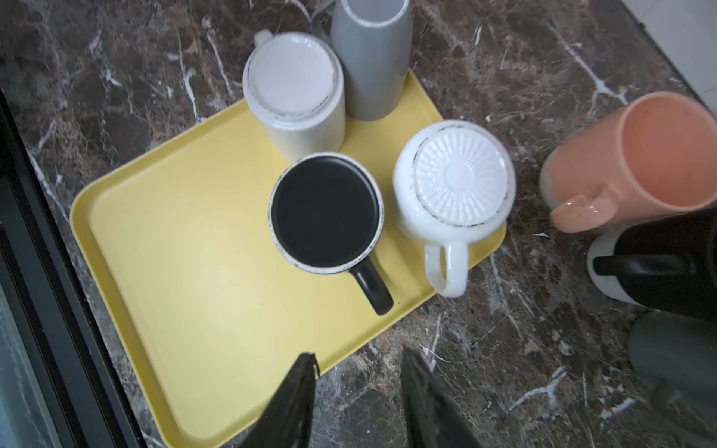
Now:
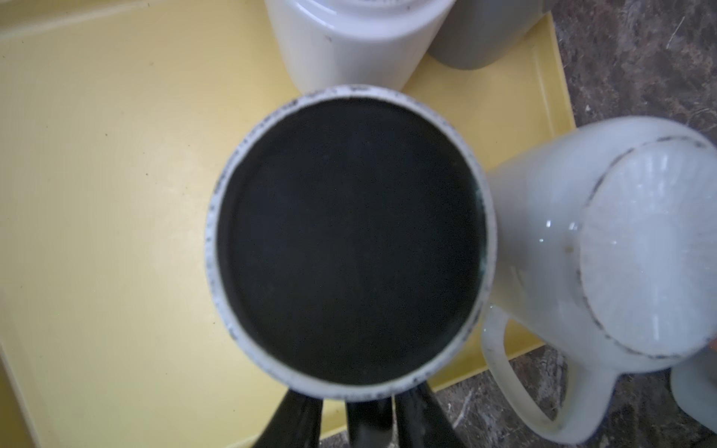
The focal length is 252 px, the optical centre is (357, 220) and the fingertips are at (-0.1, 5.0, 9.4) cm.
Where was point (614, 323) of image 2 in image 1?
[443, 214]
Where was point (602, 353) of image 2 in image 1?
[444, 232]
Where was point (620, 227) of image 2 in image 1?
[435, 172]
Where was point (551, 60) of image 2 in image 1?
[424, 99]
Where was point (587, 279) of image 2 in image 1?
[423, 198]
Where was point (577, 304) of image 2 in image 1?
[422, 210]
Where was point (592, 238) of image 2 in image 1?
[421, 180]
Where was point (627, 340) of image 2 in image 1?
[453, 221]
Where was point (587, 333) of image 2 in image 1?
[433, 223]
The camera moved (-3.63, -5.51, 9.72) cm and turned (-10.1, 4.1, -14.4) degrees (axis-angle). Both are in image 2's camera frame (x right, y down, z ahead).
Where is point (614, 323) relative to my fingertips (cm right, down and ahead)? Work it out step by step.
Same point in image 1: (443, 214)
Lens distortion: small
Without the rotation = (443, 214) rotated by (10.1, -4.1, 14.4) degrees = (429, 189)
Shift in x = 429 − 614 = -185 px
Pixels from centre = 429 − 357 = 72 px
Depth = (focal length × move right − pixels from centre × move ahead) ÷ shift = (252 × (-3.63) − 72 × 9.72) ÷ (-185) = (-914.76 − 699.84) ÷ (-185) = -1614.6 ÷ (-185) = 8.7 cm
Right of the camera ≈ 8.9 cm
Down from the camera ≈ 3.4 cm
Offset = (right, down, depth) − fingertips = (8.9, 3.4, 8.7) − (-0.1, 5.0, 9.4) = (9.0, -1.6, -0.7) cm
Is that point where the fingertips would close? no
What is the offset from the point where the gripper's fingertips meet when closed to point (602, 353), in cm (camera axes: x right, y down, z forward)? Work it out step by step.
Same point in image 1: (444, 232)
Lens distortion: small
Without the rotation = (444, 232) rotated by (10.1, -4.1, 14.4) degrees = (424, 207)
Shift in x = 424 − 602 = -178 px
Pixels from centre = 424 − 357 = 67 px
Depth = (focal length × move right − pixels from centre × move ahead) ÷ shift = (252 × (-3.63) − 67 × 9.72) ÷ (-178) = (-914.76 − 651.24) ÷ (-178) = -1566 ÷ (-178) = 8.8 cm
Right of the camera ≈ 8.6 cm
Down from the camera ≈ 4.4 cm
Offset = (right, down, depth) − fingertips = (8.6, 4.4, 8.8) − (-0.1, 5.0, 9.4) = (8.7, -0.6, -0.6) cm
Is that point where the fingertips would close? no
